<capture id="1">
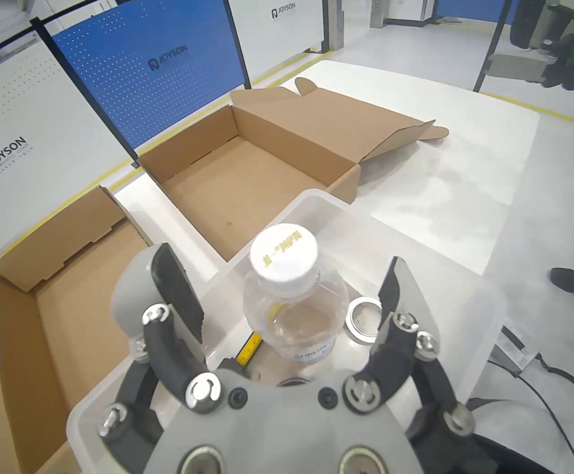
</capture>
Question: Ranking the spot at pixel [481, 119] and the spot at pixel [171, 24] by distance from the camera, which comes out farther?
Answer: The spot at pixel [171, 24].

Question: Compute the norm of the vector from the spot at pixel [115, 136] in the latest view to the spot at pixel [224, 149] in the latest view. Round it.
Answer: 2.1 m.

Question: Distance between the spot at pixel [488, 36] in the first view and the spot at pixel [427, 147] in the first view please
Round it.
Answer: 4.3 m.

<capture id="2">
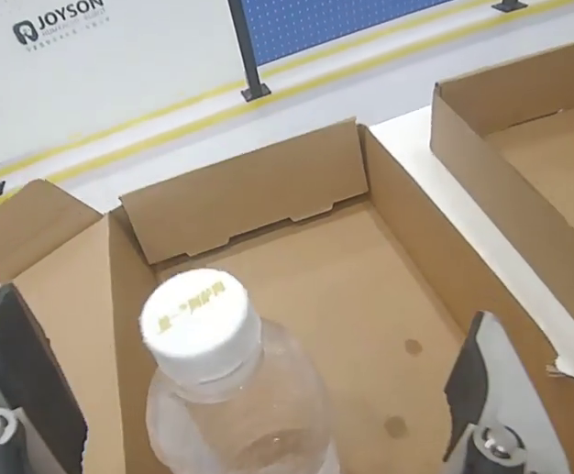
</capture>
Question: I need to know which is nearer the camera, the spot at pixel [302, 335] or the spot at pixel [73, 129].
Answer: The spot at pixel [302, 335].

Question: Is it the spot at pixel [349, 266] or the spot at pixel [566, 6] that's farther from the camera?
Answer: The spot at pixel [566, 6].

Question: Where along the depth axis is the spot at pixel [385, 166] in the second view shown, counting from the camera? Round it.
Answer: 0.3 m.

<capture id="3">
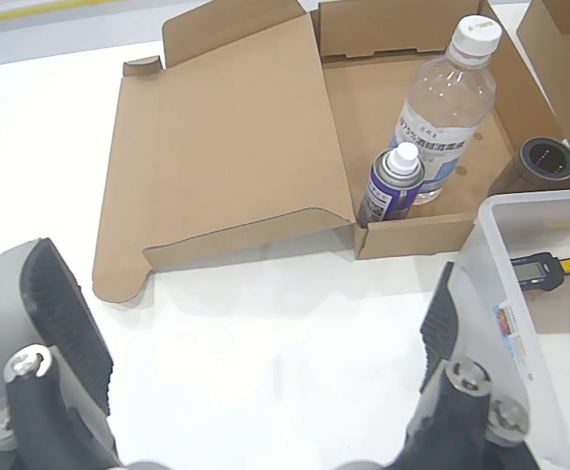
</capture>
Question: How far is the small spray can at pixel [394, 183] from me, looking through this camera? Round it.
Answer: 0.3 m.

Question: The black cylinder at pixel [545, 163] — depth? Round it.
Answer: 0.4 m.

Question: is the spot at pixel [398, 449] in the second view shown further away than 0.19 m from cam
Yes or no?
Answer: Yes.

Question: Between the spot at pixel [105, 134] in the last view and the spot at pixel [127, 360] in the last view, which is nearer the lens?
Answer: The spot at pixel [127, 360] in the last view.

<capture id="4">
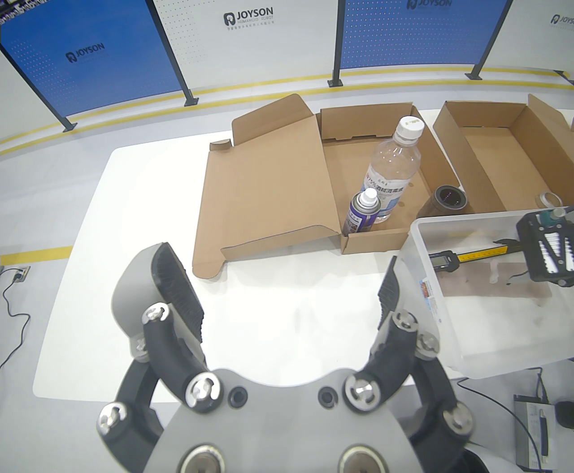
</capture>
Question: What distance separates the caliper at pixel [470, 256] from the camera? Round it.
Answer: 0.4 m.

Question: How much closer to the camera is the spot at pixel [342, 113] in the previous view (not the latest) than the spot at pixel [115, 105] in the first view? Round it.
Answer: 1.2 m.

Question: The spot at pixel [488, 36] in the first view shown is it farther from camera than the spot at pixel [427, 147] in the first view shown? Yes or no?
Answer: Yes.

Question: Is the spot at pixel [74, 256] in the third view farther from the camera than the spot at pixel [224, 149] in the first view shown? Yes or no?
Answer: No.

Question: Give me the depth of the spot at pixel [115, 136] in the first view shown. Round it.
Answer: 1.8 m.

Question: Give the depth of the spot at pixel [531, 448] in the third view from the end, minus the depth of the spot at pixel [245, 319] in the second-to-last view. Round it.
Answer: -0.3 m.

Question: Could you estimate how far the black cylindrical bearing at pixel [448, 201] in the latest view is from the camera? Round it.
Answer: 0.3 m.

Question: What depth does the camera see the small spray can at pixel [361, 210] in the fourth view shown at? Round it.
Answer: 0.3 m.

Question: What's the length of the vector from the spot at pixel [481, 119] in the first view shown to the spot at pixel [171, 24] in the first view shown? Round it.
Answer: 2.4 m.

